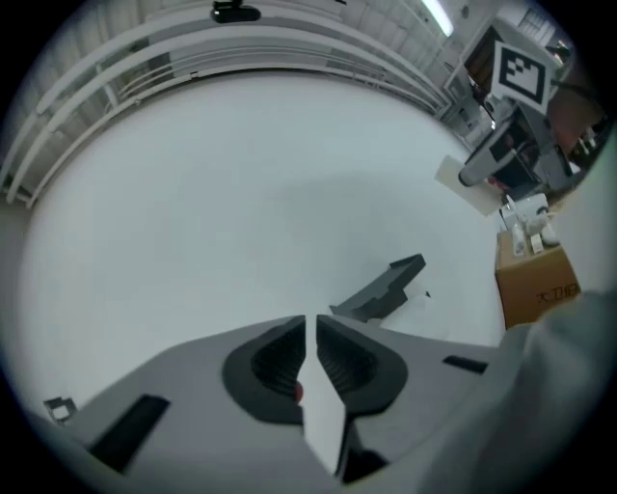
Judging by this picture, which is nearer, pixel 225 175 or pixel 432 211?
pixel 225 175

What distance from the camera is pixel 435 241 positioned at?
0.36 metres

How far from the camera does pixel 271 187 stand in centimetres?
29.5

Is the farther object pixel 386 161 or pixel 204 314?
pixel 386 161

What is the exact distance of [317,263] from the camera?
0.26 metres

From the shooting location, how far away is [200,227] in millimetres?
235

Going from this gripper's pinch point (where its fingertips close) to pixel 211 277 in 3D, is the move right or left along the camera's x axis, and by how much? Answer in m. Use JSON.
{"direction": "left", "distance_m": 0.170}

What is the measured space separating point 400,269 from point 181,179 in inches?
19.99

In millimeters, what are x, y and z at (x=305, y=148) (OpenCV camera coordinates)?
(-9, -276, 364)

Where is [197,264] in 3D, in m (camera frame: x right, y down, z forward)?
(-0.192, 0.033, 0.214)

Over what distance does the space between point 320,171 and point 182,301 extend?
15.80 inches

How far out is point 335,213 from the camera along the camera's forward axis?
0.31 meters

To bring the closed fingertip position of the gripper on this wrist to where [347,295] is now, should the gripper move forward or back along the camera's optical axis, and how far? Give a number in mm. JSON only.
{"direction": "forward", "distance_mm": 146}

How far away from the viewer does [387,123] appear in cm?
61.5

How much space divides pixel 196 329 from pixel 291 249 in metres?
0.21

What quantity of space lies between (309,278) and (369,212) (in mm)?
216

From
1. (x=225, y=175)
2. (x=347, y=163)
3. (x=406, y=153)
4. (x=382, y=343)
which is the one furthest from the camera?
(x=406, y=153)

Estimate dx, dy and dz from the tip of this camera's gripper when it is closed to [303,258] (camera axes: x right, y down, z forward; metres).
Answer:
(-0.017, -0.032, 0.150)

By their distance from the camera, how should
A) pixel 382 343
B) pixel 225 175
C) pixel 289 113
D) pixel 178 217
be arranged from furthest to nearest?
pixel 289 113
pixel 225 175
pixel 178 217
pixel 382 343

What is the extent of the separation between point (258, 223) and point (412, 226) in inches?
15.59

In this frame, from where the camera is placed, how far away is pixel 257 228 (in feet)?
0.85

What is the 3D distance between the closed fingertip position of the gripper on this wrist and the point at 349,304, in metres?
0.13

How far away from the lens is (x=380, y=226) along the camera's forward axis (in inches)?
12.84

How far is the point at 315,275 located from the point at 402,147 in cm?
72.6

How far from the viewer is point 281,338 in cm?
7.5

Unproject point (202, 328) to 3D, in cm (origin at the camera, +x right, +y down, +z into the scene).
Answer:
(-17.0, 13.3, 18.5)

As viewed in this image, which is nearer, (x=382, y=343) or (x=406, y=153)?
(x=382, y=343)
